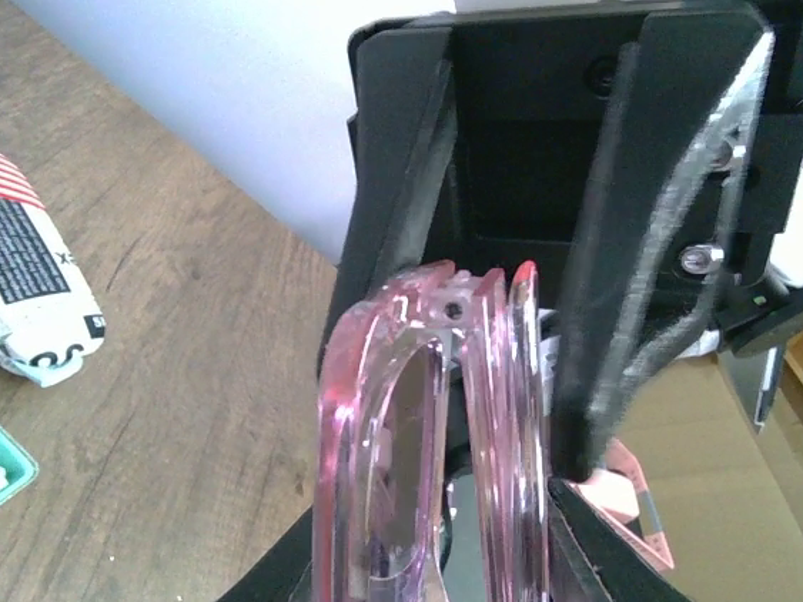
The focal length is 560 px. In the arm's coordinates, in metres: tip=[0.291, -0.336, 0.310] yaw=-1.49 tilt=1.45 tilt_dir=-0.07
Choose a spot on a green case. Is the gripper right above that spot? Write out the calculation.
Green case: pixel (3, 452)
Where the gripper would land: below the picture
Gap right in the picture ≈ -0.039 m
Gap up in the picture ≈ 0.140 m
Picture right, in the arm's axes = (cos(yaw), sin(yaw)) = (cos(-1.49), sin(-1.49)) = (0.081, -0.997)
Picture up, in the arm's axes = (-sin(yaw), cos(yaw)) = (0.997, 0.081)
Move = gap right × picture right + gap up × picture up = -0.039 × (0.081, -0.997) + 0.140 × (0.997, 0.081) = (0.136, 0.050) m
Target = tip + move = (0.291, -0.336) + (0.136, 0.050) = (0.427, -0.286) m
Length of the move = √(0.136² + 0.050²) = 0.145 m
Lined up (within 0.02 m)? 0.145 ≥ 0.02, so no
